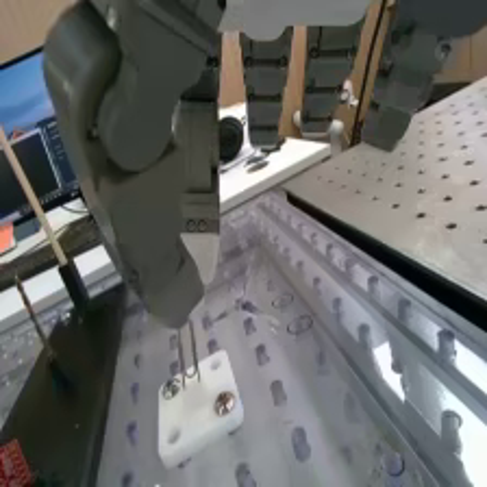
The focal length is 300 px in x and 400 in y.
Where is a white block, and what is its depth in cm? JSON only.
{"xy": [201, 422], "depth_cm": 13.3}
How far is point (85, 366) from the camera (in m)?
0.199
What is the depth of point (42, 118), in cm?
85.8
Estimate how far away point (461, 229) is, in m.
0.185
